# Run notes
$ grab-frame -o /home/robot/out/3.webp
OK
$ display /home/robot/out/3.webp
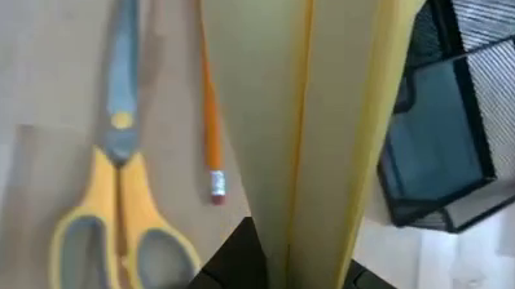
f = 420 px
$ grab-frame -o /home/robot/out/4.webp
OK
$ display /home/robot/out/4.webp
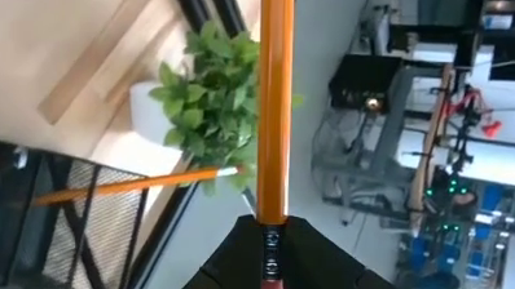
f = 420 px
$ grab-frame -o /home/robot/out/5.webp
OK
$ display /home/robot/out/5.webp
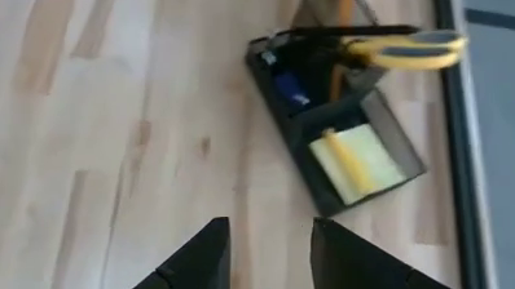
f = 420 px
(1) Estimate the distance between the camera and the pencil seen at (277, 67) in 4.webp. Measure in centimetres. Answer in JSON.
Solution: {"estimate_cm": 10.2}
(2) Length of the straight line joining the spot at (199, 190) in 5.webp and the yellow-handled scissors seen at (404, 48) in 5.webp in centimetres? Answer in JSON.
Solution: {"estimate_cm": 23.3}
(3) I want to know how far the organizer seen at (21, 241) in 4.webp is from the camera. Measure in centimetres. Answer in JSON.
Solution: {"estimate_cm": 30.7}
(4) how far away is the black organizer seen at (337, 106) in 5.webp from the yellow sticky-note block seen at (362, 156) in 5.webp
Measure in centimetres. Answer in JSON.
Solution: {"estimate_cm": 6.1}
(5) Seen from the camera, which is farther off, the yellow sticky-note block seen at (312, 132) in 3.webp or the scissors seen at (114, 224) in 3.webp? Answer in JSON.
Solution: {"estimate": "scissors"}
